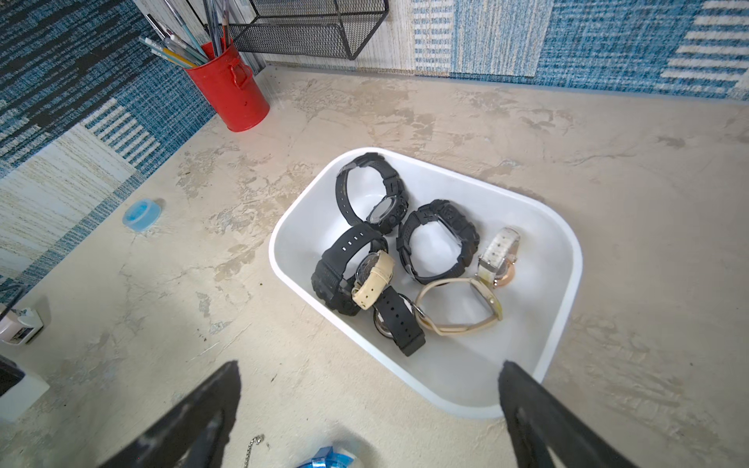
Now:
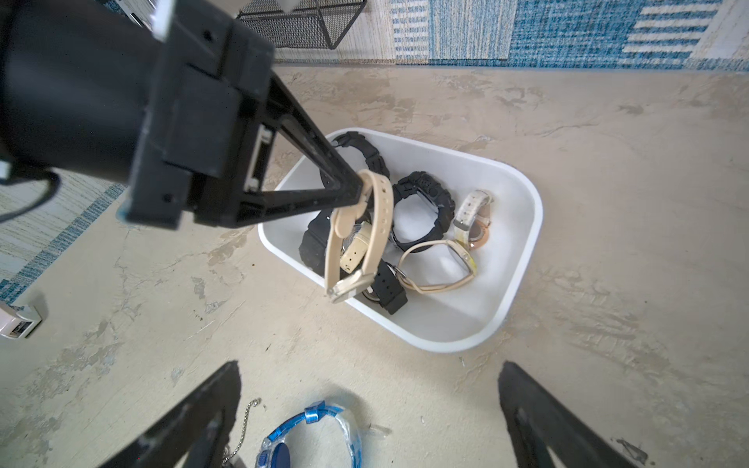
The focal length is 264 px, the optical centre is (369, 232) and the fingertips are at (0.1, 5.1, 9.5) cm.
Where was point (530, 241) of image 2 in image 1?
[570, 292]
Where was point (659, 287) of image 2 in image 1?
[707, 348]
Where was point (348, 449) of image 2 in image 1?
out of view
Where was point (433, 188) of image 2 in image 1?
[457, 221]
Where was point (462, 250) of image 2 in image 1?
[486, 290]
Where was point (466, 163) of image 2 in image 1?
[495, 196]
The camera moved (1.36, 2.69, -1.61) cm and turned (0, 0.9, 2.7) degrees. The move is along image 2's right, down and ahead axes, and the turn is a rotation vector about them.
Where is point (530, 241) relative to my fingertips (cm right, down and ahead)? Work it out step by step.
Same point in image 1: (570, 292)
Lens distortion: small
Without the rotation = (570, 292) rotated by (0, -0.9, -2.7) degrees = (566, 282)
Parallax in y = 282 - 241 = 41 px
Pixels from centre = 282 - 232 = 50 px
Depth = (focal length * move down - pixels from centre * move ahead) / parallax = (264 * 2.69 - 50 * (-1.61)) / 41 = (710.16 - (-80.5)) / 41 = 790.66 / 41 = 19.3 cm
Right of the camera = (x - centre x) * depth / focal length = (530 - 369) * 19.3 / 264 = 11.8 cm
Down from the camera = (y - centre y) * depth / focal length = (241 - 232) * 19.3 / 264 = 0.7 cm
Offset = (right, down, depth) - fingertips = (11.8, 0.7, 19.3) - (0.1, 5.1, 9.5) = (11.7, -4.4, 9.8) cm
Between the fingers? no
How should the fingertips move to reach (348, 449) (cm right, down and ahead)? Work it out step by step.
Same point in image 1: out of view, so can't triangulate
Depth by eye ~ 21.4 cm
Right of the camera ~ -1.8 cm
Down from the camera ~ 16.5 cm
Offset = (right, down, depth) - fingertips = (-1.8, 16.5, 21.4) - (0.1, 5.1, 9.5) = (-1.9, 11.4, 11.9) cm
Between the fingers? no
